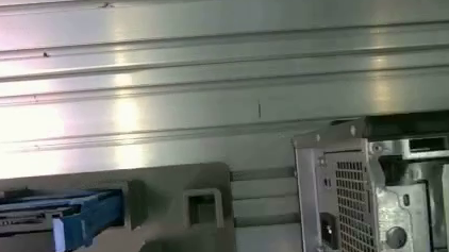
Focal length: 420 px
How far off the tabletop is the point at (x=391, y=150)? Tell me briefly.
It's 0.168 m up.

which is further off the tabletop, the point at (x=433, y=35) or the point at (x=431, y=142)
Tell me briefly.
It's the point at (x=431, y=142).

